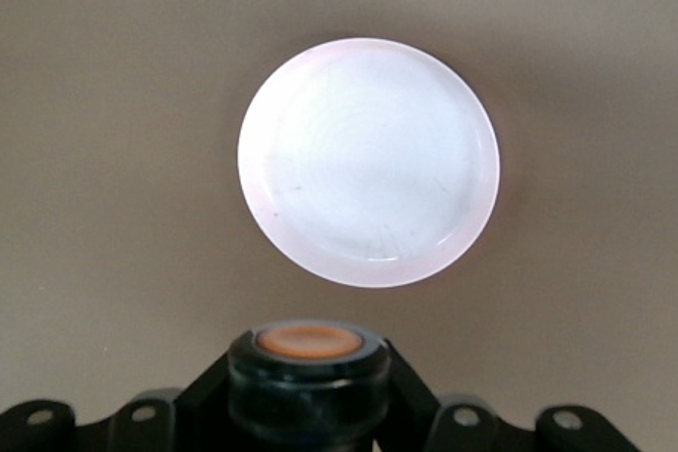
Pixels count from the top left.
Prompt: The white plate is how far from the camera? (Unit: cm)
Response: approximately 42.7 cm

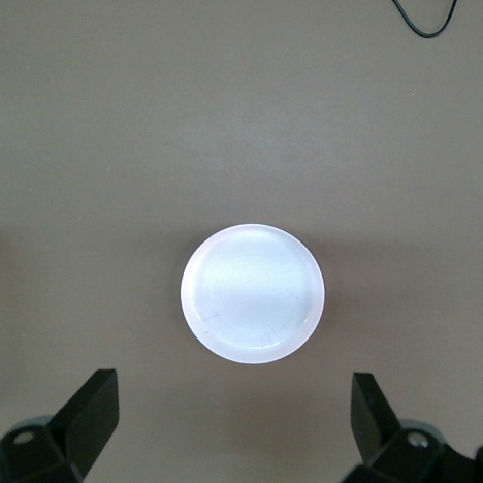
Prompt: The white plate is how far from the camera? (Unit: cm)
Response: approximately 53.0 cm

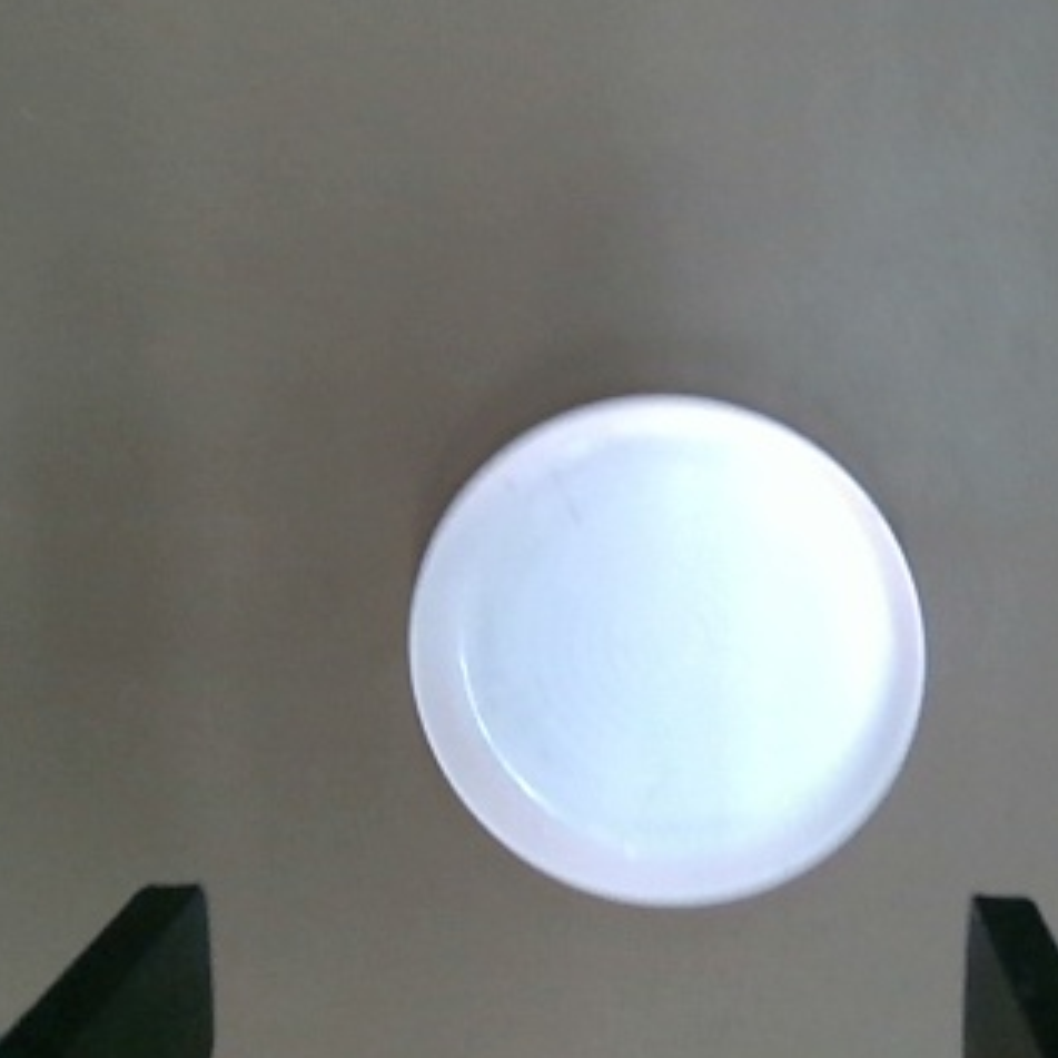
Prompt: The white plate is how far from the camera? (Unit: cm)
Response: approximately 48.2 cm

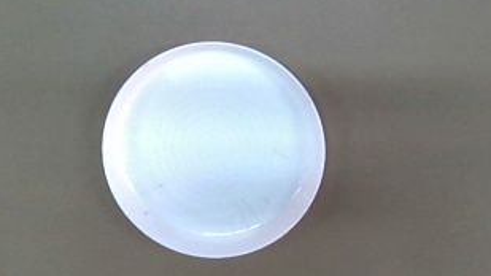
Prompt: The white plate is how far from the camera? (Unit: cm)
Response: approximately 52.7 cm

